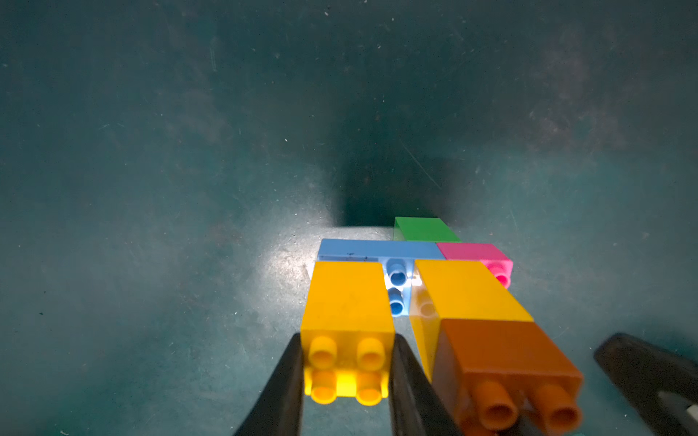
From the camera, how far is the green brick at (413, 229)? 14.9 cm
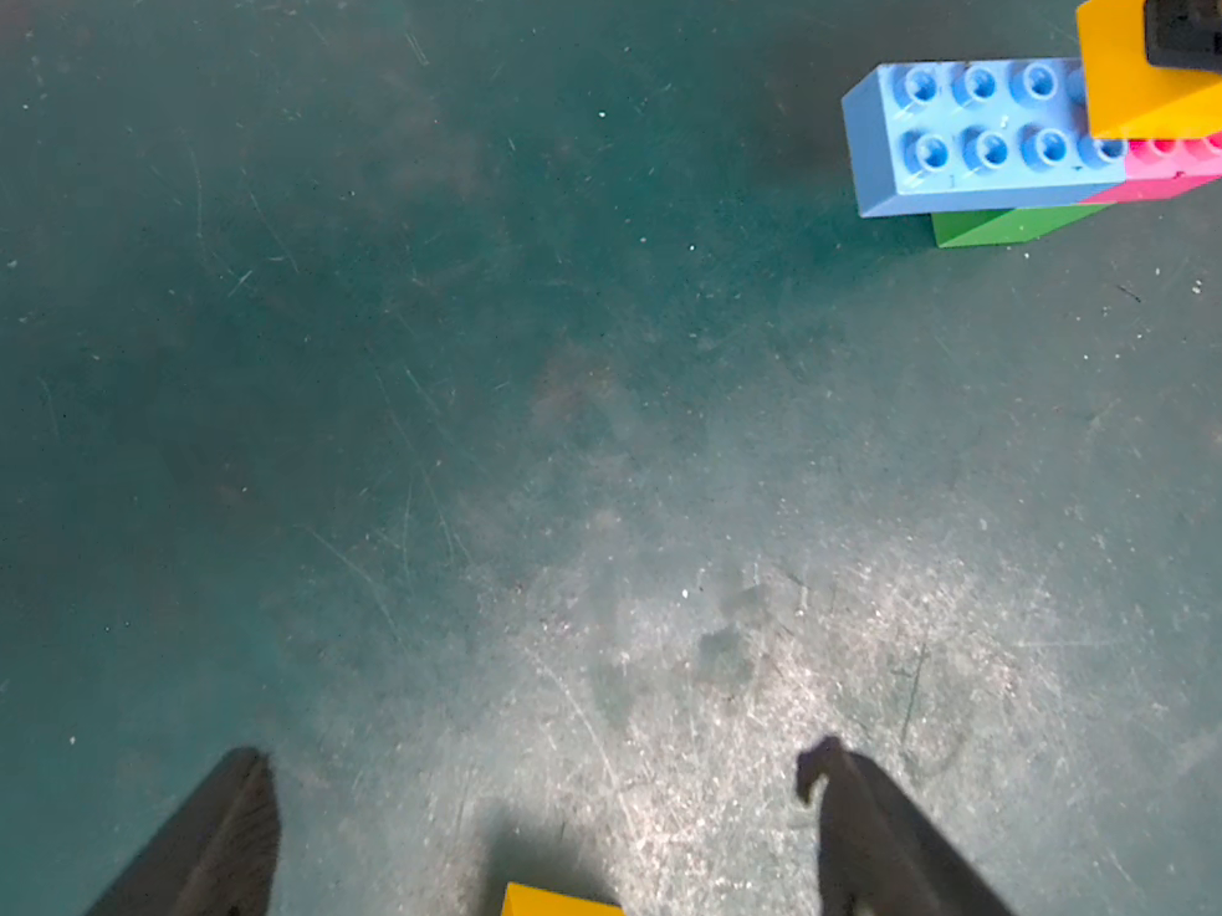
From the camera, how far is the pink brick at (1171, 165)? 21.0 cm
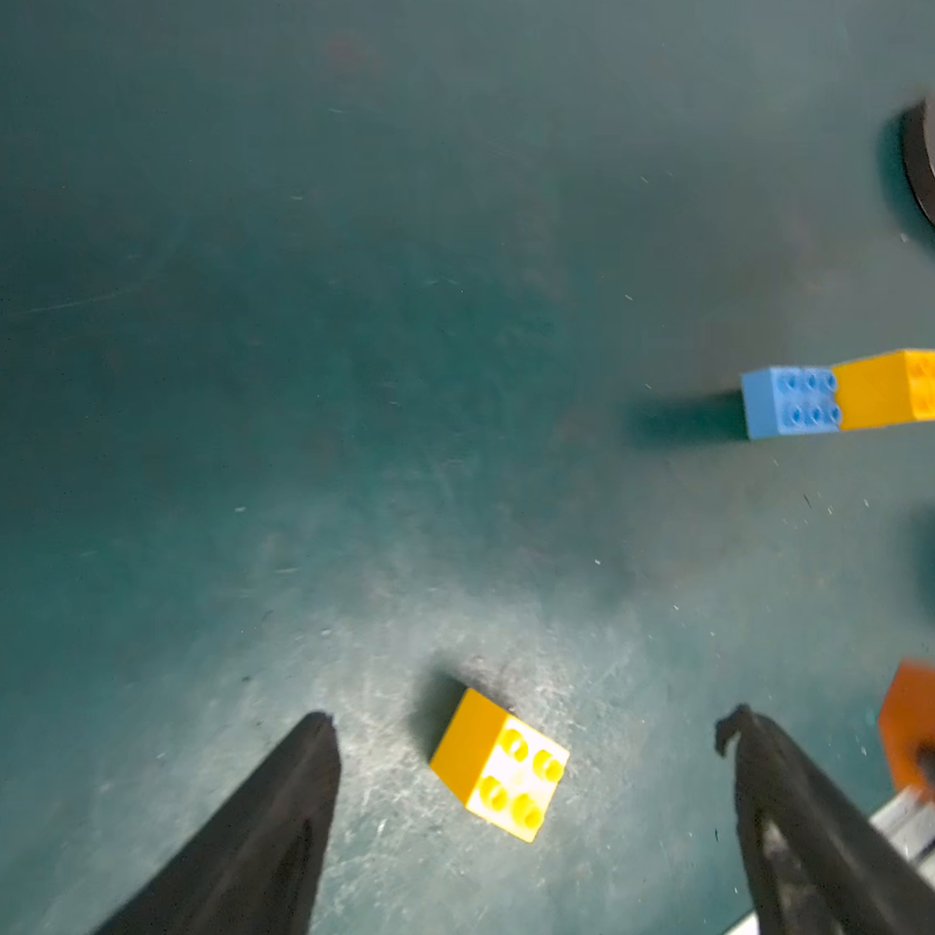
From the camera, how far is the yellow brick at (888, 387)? 27.3 cm
